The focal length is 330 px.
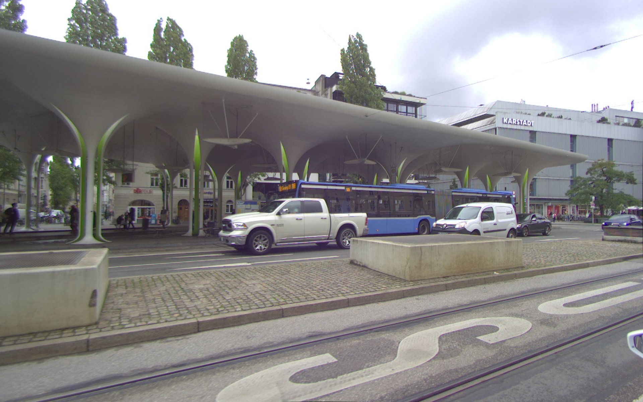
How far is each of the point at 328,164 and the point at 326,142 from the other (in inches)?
592

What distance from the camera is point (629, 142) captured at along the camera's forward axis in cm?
7703

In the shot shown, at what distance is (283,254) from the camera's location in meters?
10.1

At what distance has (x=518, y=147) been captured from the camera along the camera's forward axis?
2878cm

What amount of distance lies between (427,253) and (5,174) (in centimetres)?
4818

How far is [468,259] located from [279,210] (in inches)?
270

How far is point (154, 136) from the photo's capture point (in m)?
29.2

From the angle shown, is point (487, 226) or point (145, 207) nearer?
point (487, 226)

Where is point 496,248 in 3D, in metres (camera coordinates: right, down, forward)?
(3.99, 0.99, 7.62)

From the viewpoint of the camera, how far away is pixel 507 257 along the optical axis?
308 inches

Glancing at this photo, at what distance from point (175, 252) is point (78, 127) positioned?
26.1ft

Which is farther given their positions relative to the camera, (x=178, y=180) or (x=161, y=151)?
(x=178, y=180)

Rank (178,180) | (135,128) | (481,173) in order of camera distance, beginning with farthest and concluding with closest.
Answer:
1. (178,180)
2. (481,173)
3. (135,128)

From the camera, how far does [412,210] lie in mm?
19461

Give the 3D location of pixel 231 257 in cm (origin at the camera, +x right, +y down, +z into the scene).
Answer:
(-273, 151, 970)

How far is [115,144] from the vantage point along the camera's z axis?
30.4 meters

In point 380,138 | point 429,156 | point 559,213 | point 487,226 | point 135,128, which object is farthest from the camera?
point 559,213

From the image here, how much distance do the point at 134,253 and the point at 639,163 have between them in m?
106

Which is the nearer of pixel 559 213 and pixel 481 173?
pixel 481 173

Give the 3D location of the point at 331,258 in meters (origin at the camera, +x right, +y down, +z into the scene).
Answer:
(0.18, 1.34, 8.41)

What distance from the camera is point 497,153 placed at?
32.3 metres

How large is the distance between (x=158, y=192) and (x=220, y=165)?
21.3m

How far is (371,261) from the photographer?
7.21 meters
